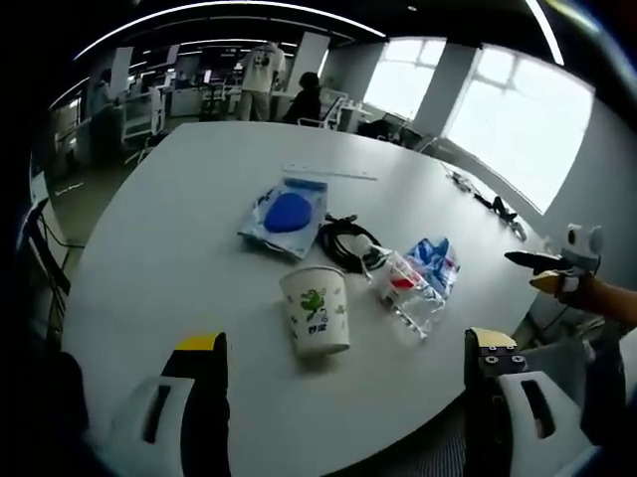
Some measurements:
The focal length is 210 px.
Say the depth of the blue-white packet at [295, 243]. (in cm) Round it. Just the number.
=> 31
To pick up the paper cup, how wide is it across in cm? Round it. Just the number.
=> 6
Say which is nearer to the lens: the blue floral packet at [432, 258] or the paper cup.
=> paper cup
